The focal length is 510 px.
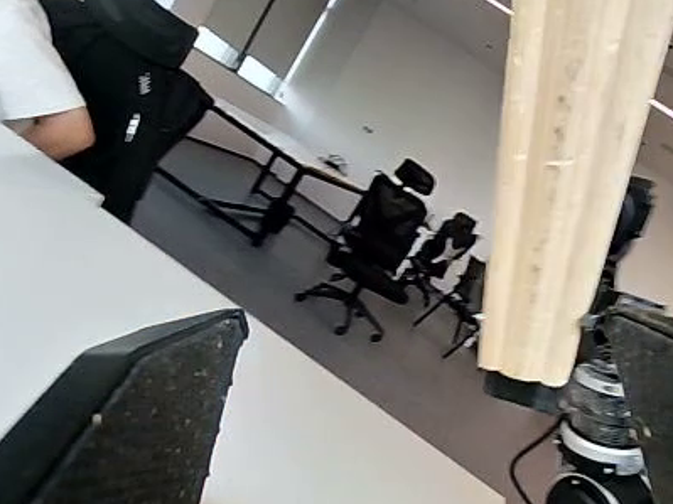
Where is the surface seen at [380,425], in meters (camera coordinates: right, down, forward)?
(0.057, 0.229, 0.656)

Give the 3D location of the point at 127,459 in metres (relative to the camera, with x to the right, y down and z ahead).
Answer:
(-0.025, 0.025, 0.065)

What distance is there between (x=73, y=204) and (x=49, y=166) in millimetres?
123

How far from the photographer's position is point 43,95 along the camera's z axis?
1031 mm

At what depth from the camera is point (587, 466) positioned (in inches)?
13.40

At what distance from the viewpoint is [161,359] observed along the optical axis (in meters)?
0.074

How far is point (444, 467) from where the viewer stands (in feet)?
2.135

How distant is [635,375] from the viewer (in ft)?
0.266

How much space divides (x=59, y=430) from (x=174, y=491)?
0.91 inches

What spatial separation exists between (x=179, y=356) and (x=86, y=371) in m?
0.013

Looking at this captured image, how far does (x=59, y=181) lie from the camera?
81.8cm

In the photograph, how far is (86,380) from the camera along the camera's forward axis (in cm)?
6.7

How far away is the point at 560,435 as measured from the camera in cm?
35.5

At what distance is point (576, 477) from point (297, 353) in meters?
0.431

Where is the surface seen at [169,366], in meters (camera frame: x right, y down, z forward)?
(-0.023, 0.016, 0.075)

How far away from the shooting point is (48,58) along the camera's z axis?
1.033m
